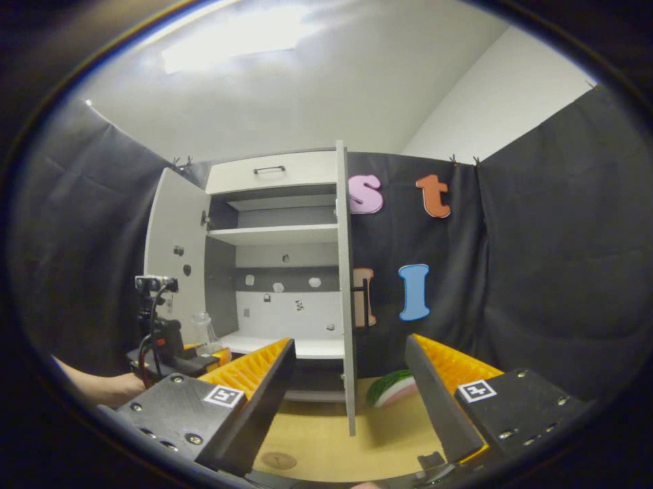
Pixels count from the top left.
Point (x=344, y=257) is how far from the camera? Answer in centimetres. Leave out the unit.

38.9

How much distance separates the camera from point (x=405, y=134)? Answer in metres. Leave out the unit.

2.402

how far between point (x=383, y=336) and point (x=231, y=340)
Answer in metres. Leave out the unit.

0.687

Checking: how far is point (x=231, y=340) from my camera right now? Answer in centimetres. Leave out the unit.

72.1

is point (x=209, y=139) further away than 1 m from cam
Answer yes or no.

yes

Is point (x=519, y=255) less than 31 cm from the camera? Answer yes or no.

no

